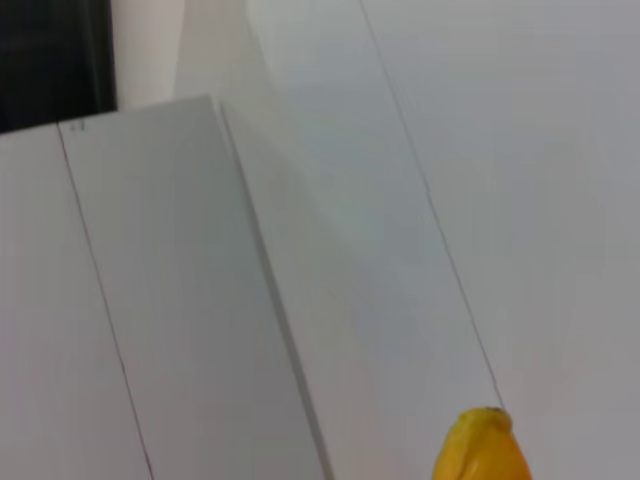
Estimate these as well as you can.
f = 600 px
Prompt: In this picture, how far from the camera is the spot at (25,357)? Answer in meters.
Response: About 1.26 meters from the camera.

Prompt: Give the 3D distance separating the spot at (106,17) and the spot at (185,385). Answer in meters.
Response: Roughly 2.23 meters in a straight line.

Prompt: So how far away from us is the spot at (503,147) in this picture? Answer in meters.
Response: 0.55 meters from the camera.

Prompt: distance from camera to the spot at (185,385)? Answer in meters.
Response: About 1.31 meters from the camera.

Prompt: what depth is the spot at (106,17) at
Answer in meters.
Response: It's roughly 2.90 meters from the lens.

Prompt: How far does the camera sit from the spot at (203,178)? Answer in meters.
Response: Estimated at 1.40 meters.

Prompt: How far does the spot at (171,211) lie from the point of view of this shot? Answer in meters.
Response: 1.37 meters or so.

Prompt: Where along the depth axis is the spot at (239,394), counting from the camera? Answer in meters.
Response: Looks like 1.33 meters.

